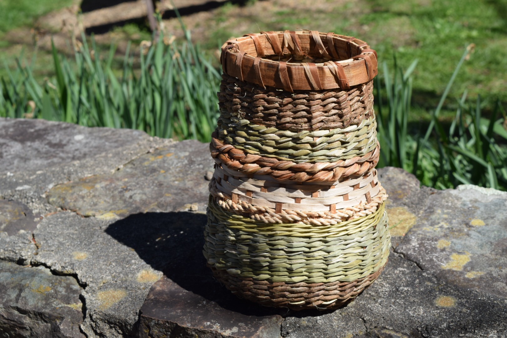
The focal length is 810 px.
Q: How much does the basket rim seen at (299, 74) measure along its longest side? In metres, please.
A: approximately 0.14 metres
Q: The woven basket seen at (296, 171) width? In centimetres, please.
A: approximately 15 centimetres
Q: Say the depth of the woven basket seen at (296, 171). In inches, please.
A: approximately 29 inches
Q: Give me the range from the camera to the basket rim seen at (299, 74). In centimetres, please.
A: approximately 72 centimetres
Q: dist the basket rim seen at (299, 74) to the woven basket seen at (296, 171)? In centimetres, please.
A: approximately 9 centimetres
